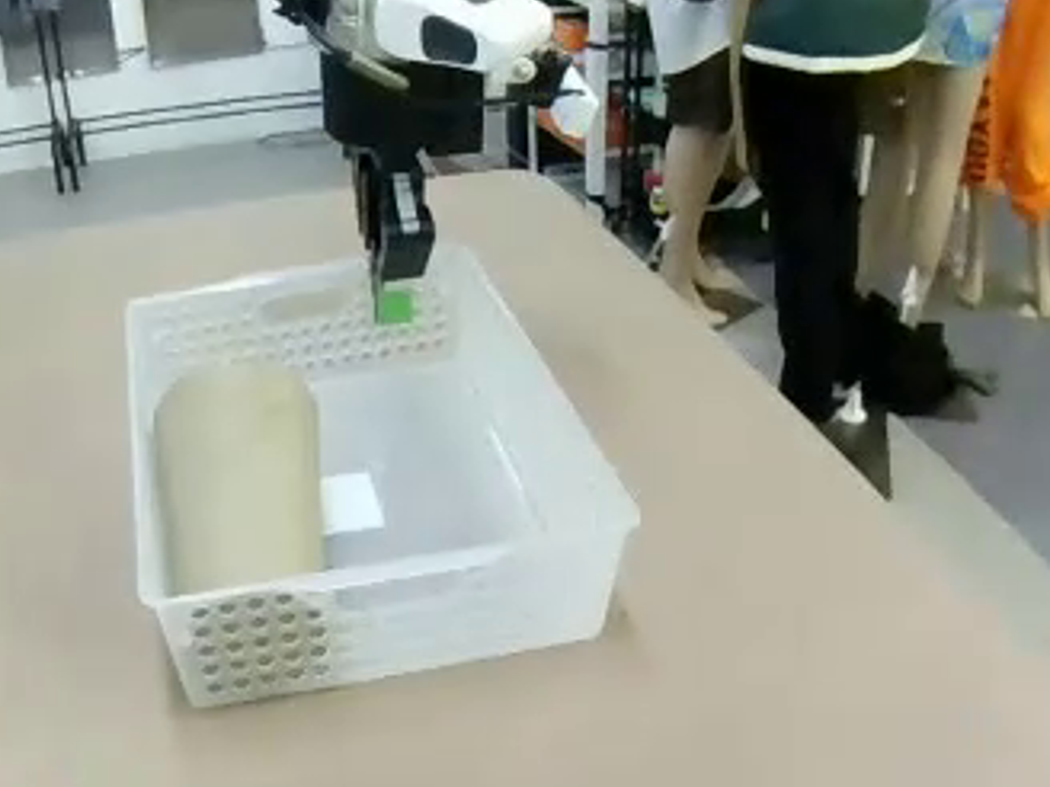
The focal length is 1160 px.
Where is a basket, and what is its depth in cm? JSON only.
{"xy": [472, 417], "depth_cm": 70.4}
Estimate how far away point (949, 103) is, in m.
2.027
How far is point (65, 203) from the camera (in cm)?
350.0
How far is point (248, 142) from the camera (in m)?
3.858
